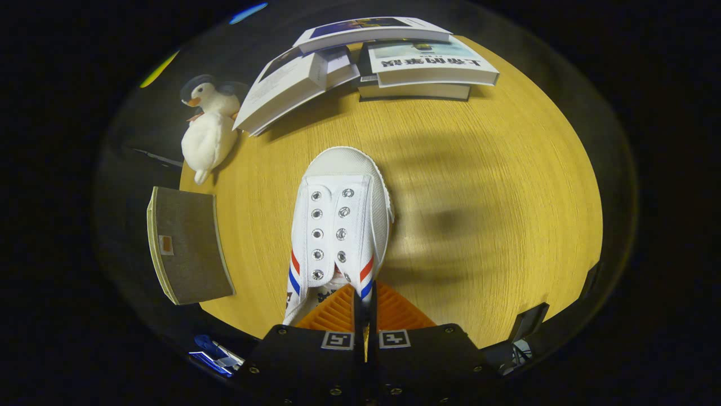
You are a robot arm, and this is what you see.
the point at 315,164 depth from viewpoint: 15.5 cm
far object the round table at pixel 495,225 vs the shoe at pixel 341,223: the round table
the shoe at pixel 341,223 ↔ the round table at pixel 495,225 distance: 17.1 cm
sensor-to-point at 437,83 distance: 16.4 cm
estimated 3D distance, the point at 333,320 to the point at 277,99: 26.8 cm
